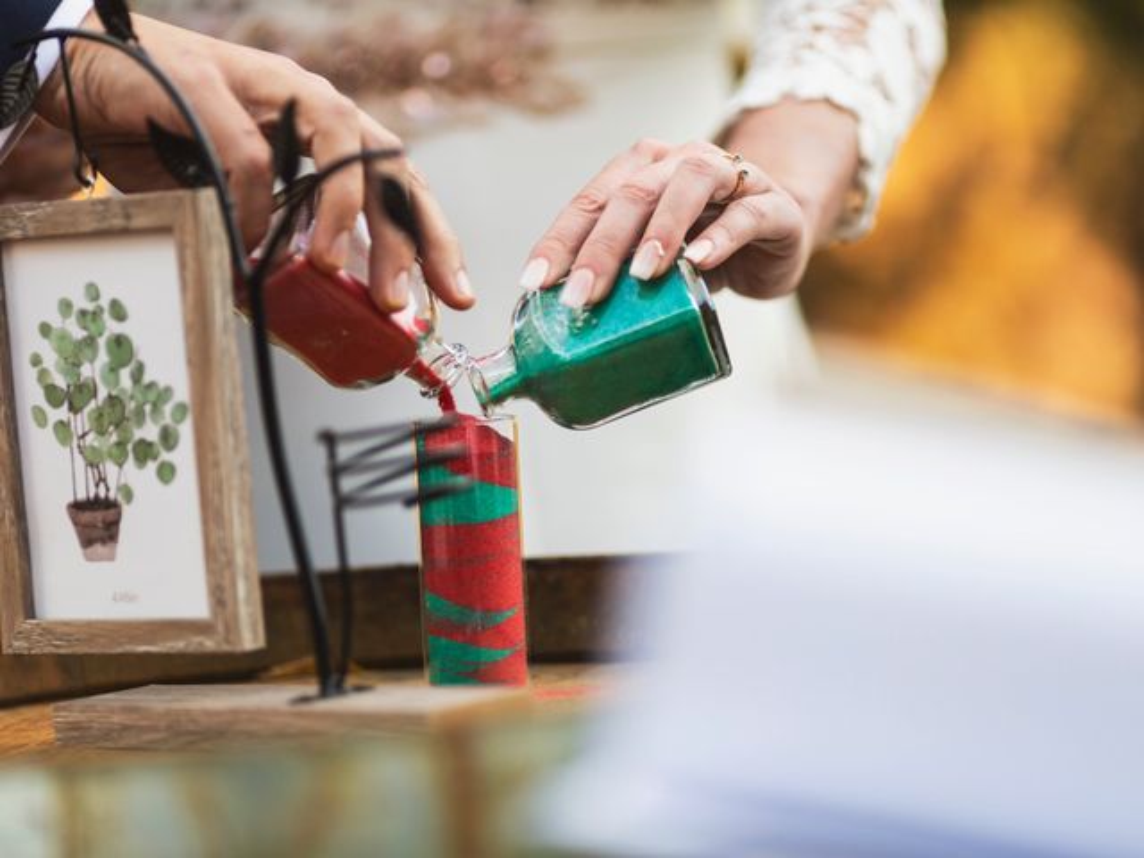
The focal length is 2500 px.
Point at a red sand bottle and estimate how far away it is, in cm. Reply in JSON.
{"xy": [344, 317], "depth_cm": 83.3}
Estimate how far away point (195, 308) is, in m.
0.806
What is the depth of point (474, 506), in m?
0.879
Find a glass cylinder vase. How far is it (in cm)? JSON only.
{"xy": [471, 555], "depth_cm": 88.0}
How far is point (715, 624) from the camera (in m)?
0.851
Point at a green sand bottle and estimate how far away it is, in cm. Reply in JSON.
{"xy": [608, 351], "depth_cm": 85.1}
